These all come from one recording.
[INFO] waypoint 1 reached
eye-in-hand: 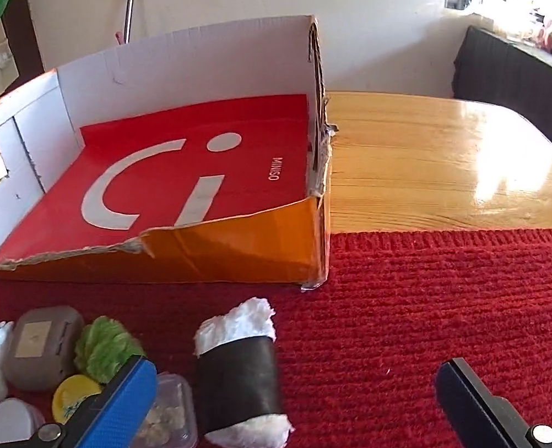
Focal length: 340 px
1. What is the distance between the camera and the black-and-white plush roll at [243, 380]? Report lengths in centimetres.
About 11.5 centimeters from the camera.
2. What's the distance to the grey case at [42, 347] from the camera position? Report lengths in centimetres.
I'd say 13.1 centimeters.
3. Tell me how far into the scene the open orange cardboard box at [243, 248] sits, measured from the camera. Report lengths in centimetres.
Depth: 15.6 centimeters.
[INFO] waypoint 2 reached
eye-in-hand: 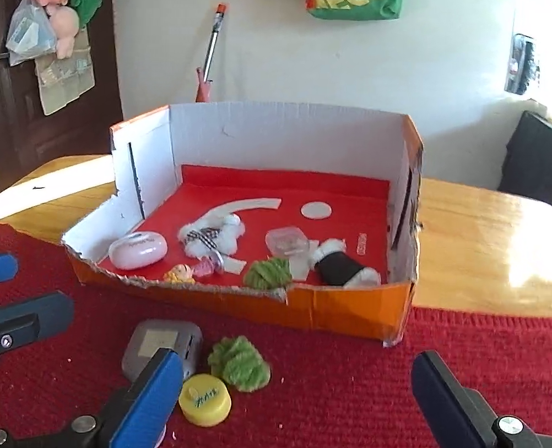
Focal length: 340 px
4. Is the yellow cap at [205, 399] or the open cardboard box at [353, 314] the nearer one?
That's the yellow cap.
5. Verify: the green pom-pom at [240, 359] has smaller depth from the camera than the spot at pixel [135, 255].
yes
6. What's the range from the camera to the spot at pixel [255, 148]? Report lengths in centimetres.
Around 38.1 centimeters.
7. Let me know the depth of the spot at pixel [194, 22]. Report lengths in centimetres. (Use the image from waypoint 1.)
About 113.5 centimeters.
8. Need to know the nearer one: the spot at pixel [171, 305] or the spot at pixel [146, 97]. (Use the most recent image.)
the spot at pixel [171, 305]
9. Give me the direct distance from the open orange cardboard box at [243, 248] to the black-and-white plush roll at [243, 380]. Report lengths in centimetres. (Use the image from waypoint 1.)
Straight line: 6.1 centimeters.
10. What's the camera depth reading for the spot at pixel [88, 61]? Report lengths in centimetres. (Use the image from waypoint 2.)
Looks like 130.8 centimeters.
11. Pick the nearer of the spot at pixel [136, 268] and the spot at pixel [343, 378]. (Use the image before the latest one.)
The spot at pixel [343, 378].
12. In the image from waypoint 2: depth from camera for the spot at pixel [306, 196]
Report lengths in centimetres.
It's roughly 38.1 centimeters from the lens.
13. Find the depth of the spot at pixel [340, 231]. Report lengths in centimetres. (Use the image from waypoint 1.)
I'd estimate 20.8 centimeters.
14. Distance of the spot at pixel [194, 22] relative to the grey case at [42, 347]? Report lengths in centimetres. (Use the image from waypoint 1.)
Estimated: 133.2 centimeters.
